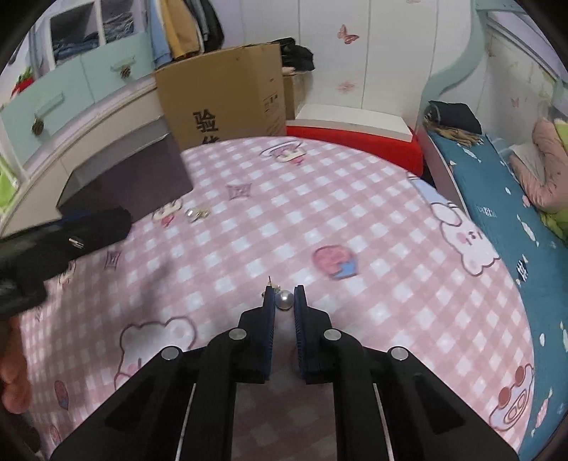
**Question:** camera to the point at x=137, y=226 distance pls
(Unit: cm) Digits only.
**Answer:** 18.6

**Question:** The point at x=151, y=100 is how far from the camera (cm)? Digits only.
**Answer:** 64.9

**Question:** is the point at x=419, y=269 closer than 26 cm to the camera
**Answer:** Yes.

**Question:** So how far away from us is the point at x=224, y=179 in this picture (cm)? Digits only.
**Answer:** 21.6

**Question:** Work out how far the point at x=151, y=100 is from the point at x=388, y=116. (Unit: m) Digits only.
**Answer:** 1.274

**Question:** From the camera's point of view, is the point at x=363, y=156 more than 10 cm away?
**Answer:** Yes.

